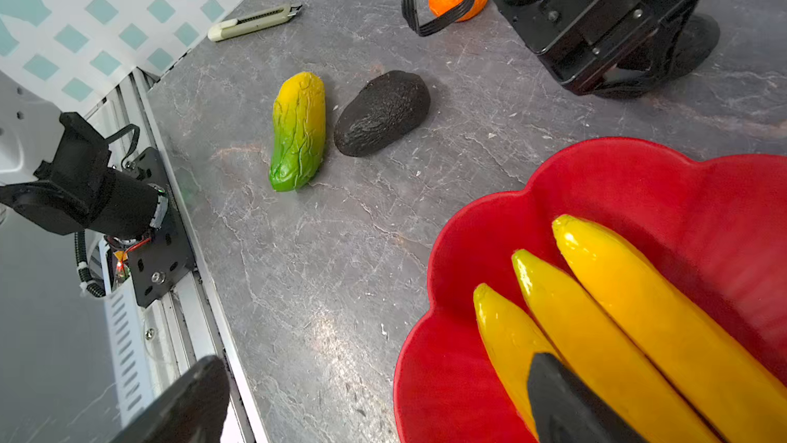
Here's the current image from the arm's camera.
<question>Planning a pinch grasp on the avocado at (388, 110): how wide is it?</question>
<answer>approx. 5.1cm</answer>
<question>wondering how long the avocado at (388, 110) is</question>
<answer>approx. 9.2cm</answer>
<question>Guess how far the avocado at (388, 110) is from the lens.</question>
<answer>approx. 29.3cm</answer>
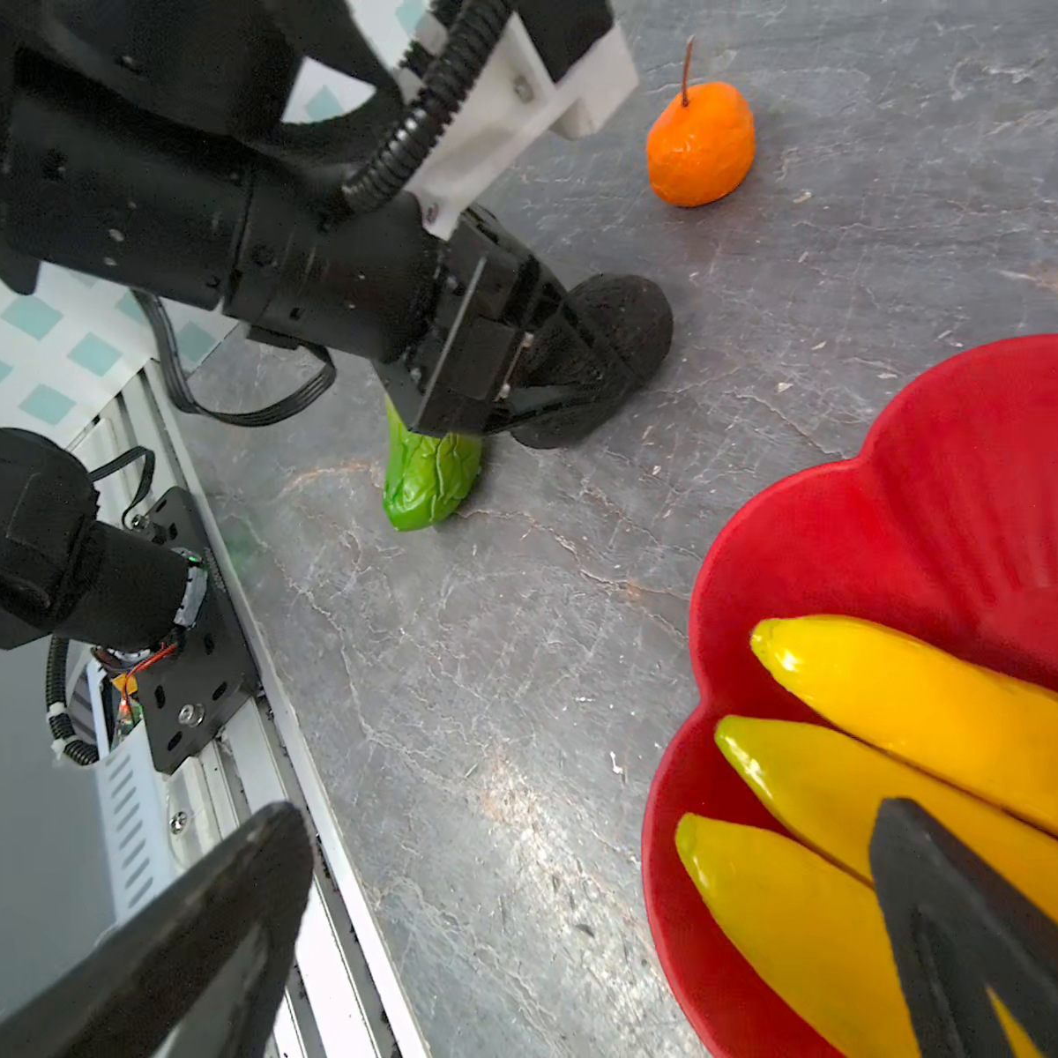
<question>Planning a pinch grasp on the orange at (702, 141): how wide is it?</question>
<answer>approx. 5.7cm</answer>
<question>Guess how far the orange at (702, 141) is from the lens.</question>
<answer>approx. 31.3cm</answer>
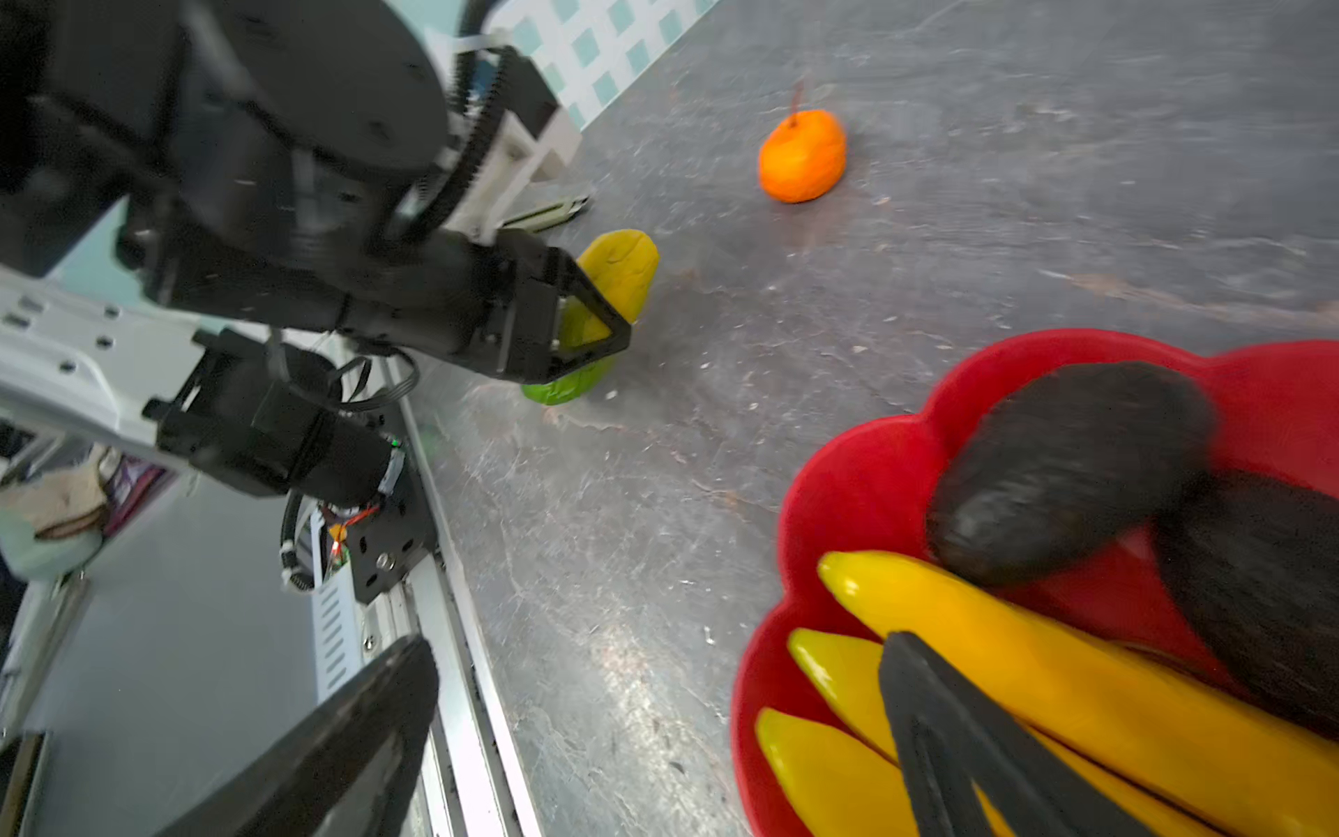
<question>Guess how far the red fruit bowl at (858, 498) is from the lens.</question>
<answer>approx. 20.2cm</answer>
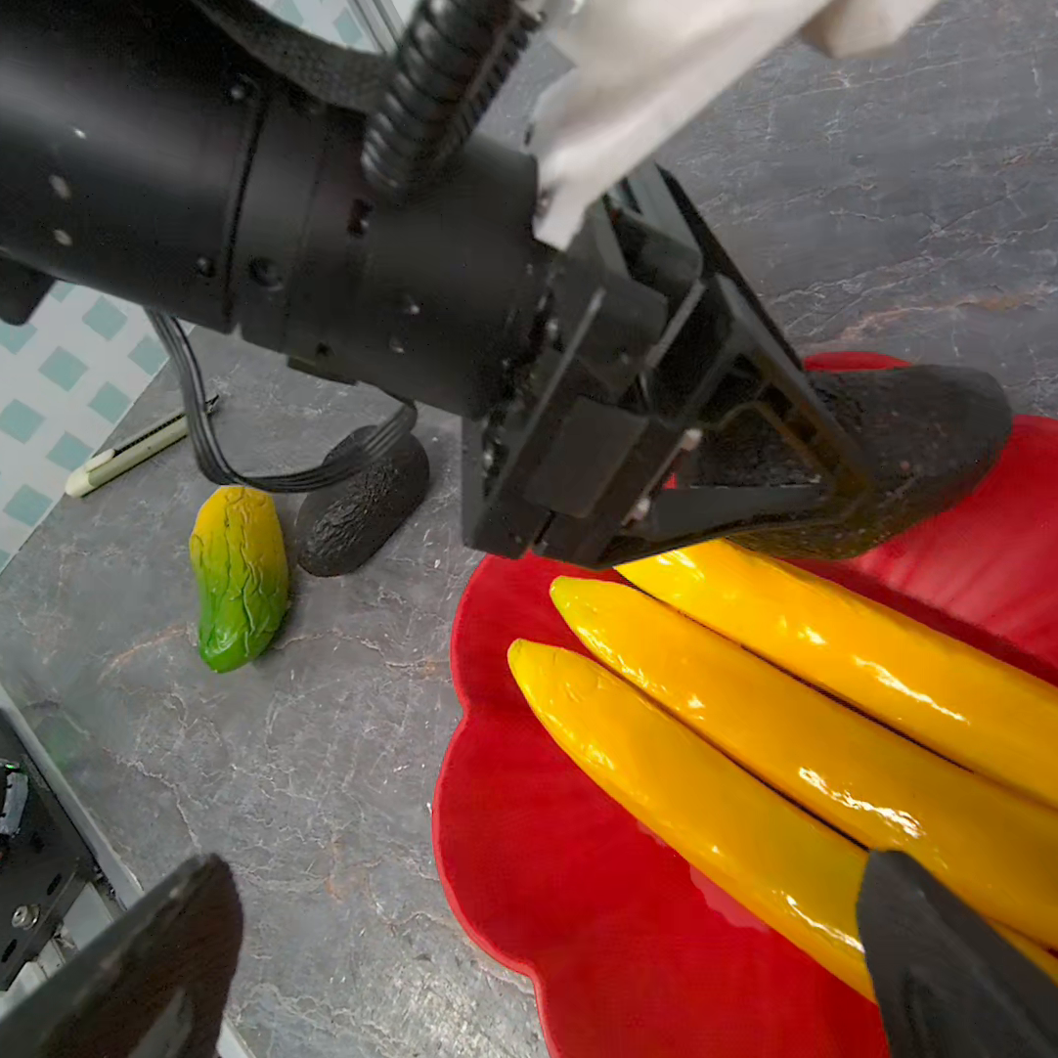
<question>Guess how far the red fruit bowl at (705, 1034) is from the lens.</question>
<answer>approx. 19.6cm</answer>
